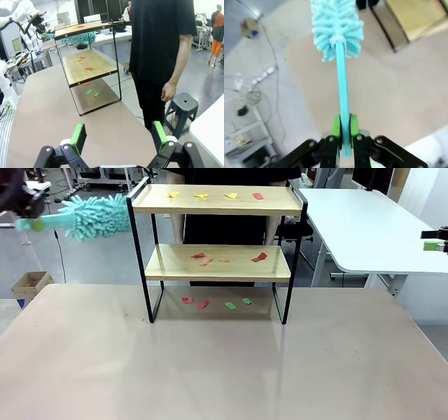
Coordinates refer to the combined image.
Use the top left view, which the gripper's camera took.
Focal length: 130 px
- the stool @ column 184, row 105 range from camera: 40.8 in.
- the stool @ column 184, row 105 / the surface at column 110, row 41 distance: 57.0 in.
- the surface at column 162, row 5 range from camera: 17.4 in.
